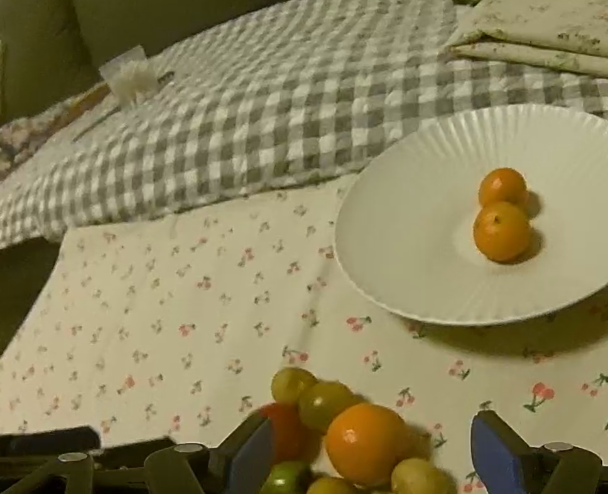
Measured from the camera, the white plate at x=408, y=246 is 34.8 centimetres away.
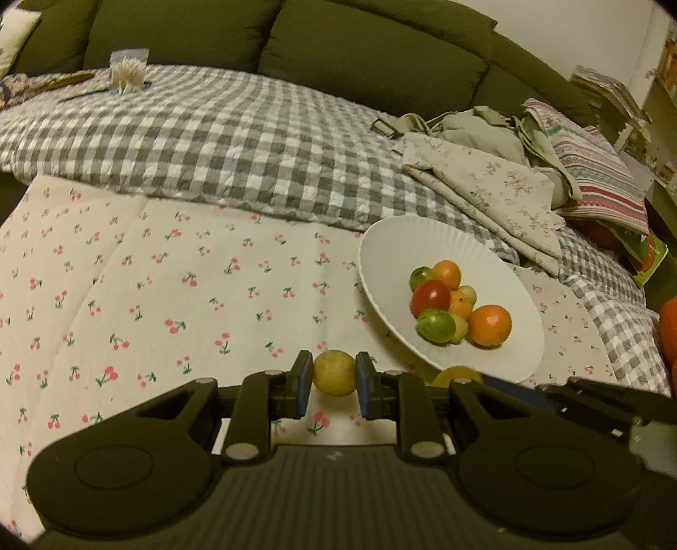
Measured from the camera, the yellow fruit at x=334, y=373 is 15.5 centimetres away.
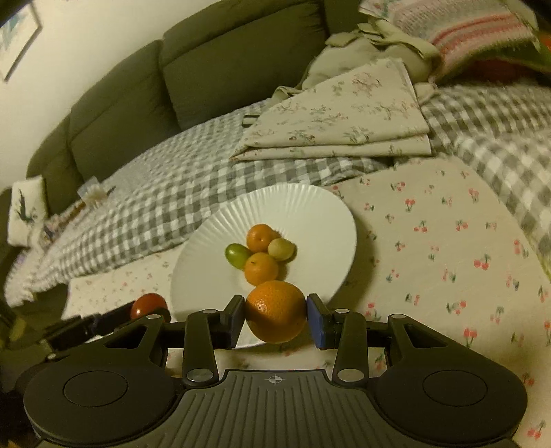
Measured from the camera, the cherry-print cloth at x=430, y=241 is 21.8 centimetres away.
